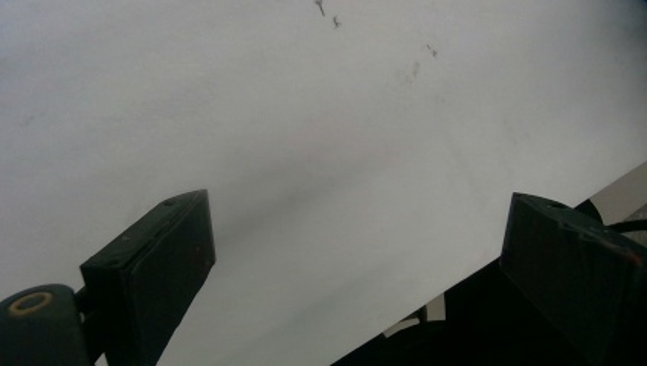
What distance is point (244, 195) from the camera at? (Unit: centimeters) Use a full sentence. In this image, the depth of point (244, 195) is roughly 16.9 cm.
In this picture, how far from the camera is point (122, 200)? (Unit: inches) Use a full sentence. Along the camera's viewing axis, point (122, 200) is 6.1 in out.
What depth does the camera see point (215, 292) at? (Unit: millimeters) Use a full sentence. The camera is separated from point (215, 292) by 171 mm.
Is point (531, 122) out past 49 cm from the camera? no
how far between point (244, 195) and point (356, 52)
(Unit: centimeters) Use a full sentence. The segment joining point (244, 195) and point (356, 52) has a length of 9.7 cm.
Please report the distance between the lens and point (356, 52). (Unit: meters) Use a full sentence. The estimated depth of point (356, 52) from the camera is 0.179 m.
